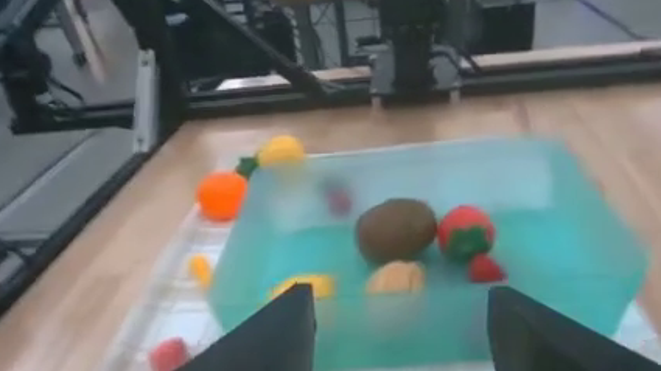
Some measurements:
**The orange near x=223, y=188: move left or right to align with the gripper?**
Right.

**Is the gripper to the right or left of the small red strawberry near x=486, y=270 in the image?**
Left.

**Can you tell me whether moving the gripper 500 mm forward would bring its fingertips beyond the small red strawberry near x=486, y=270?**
Yes.

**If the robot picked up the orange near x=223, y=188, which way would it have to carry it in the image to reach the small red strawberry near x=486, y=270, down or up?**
Down.

